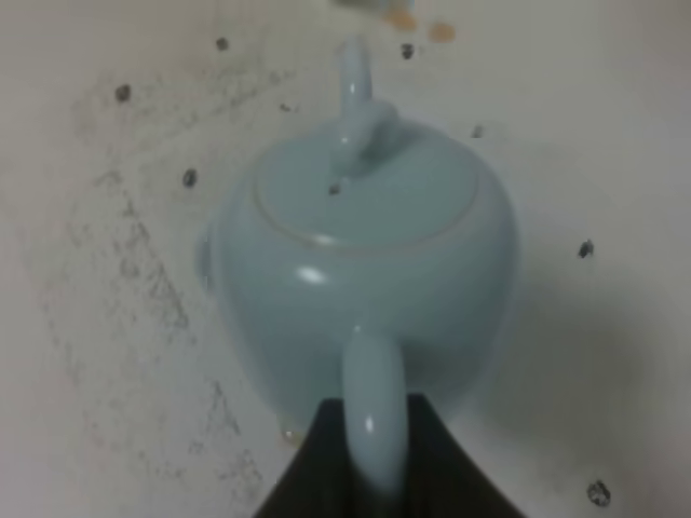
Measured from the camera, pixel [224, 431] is 28.9 centimeters away.
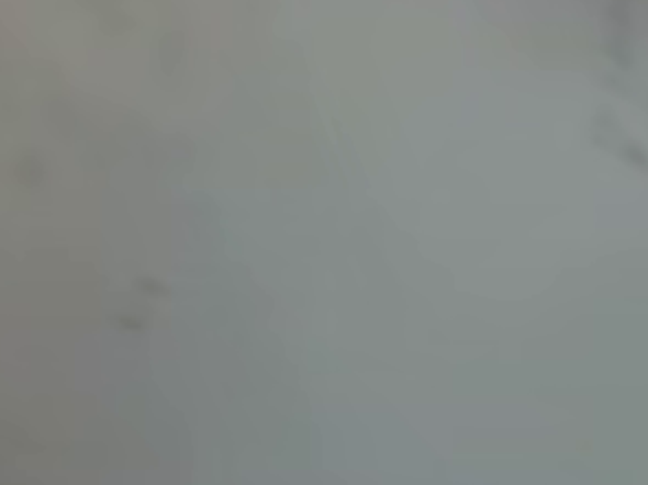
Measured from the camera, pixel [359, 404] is 33.3 centimeters away.
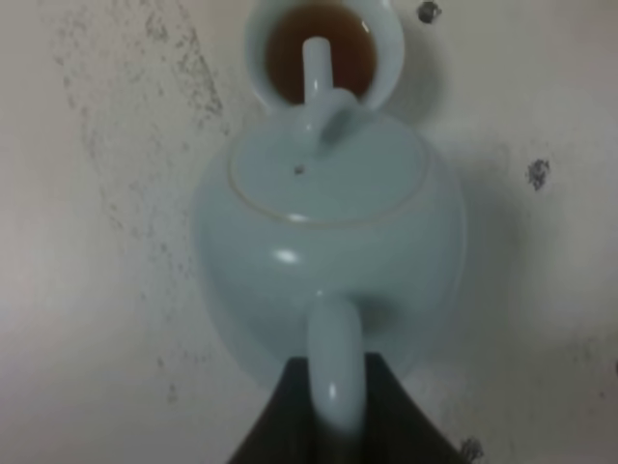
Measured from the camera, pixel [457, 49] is 24.5 centimeters away.
